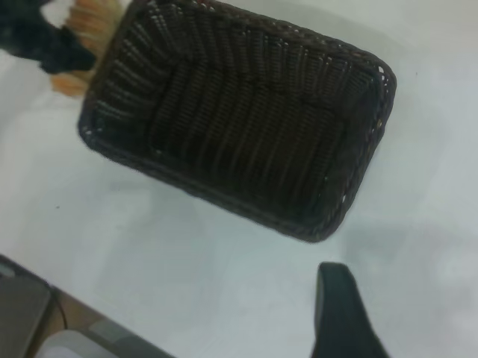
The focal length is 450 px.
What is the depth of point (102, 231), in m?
0.586
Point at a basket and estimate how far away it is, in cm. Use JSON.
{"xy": [255, 112], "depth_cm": 55.9}
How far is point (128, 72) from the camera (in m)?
0.522
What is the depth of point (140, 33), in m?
0.515
